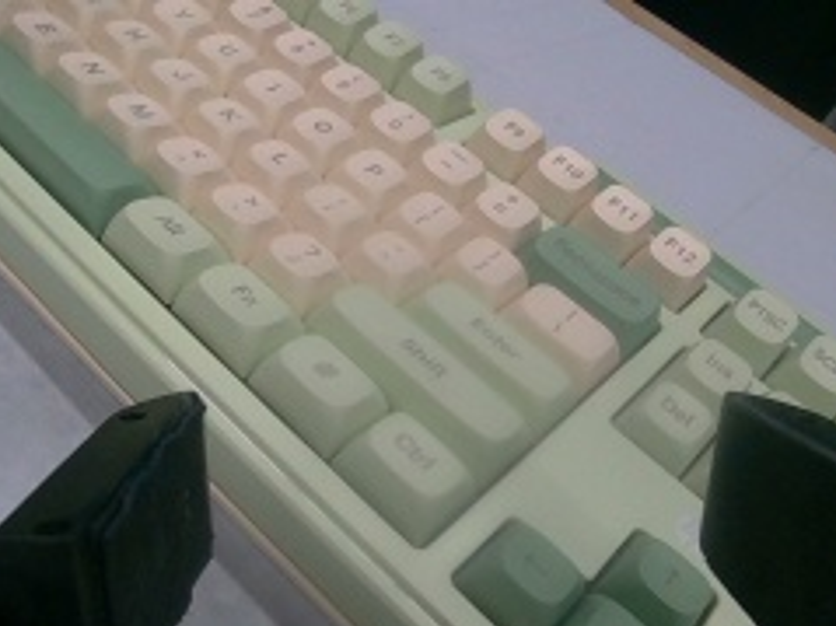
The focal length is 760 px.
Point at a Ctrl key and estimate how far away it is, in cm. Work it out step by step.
Pixel: (400, 466)
Endpoints: (363, 430), (450, 516)
Span in pixels = √((450 - 363)² + (516 - 430)²) = 122 px
Physical span ≈ 2.2 cm
Distance = focal length · physical span / span in pixels = 760 · 2.2 / 122 = 13.7 cm
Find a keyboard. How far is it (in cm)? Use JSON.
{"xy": [313, 239], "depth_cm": 16.7}
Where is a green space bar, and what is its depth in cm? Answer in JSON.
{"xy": [71, 159], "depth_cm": 16.2}
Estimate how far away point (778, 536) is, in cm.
8.6
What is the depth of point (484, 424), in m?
0.147
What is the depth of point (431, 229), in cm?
18.1
